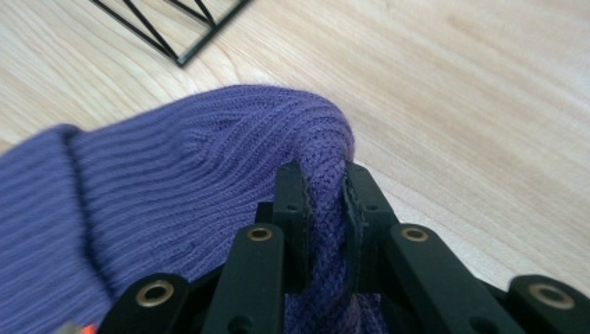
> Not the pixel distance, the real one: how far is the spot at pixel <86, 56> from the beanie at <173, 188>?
About 12.3 centimeters
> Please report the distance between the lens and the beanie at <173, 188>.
About 16.2 centimeters
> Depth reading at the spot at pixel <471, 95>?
About 15.9 centimeters
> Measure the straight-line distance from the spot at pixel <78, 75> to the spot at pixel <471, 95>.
About 24.1 centimeters
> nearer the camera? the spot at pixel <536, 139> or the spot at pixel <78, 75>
The spot at pixel <536, 139>
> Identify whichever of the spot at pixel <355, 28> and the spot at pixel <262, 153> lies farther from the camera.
The spot at pixel <355, 28>
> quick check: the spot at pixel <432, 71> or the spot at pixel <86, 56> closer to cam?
The spot at pixel <432, 71>
